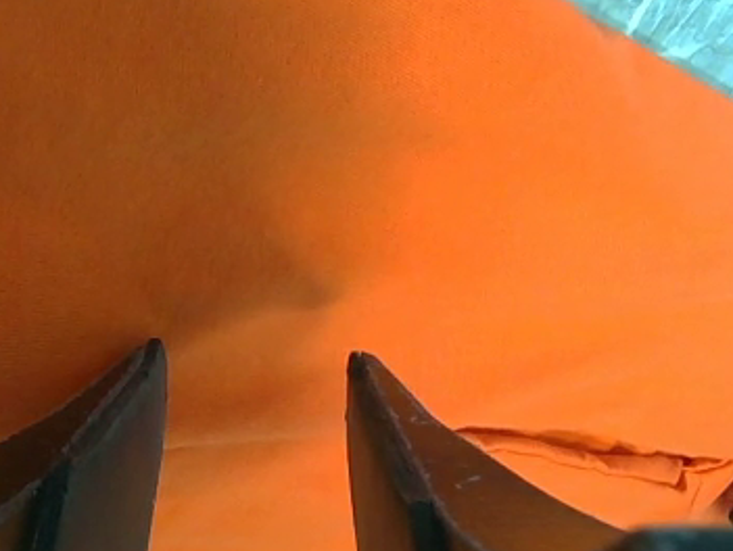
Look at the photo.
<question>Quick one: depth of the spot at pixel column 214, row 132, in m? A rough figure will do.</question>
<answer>0.13 m</answer>
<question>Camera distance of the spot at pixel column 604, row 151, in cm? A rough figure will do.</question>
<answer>19 cm</answer>
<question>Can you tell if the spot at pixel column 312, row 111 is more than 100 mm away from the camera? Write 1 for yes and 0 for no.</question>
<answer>1</answer>
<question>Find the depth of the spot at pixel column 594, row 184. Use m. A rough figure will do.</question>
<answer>0.20 m</answer>
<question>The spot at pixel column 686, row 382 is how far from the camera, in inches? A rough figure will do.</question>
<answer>11 in</answer>
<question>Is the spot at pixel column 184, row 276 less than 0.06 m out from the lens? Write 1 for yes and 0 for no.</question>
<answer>0</answer>
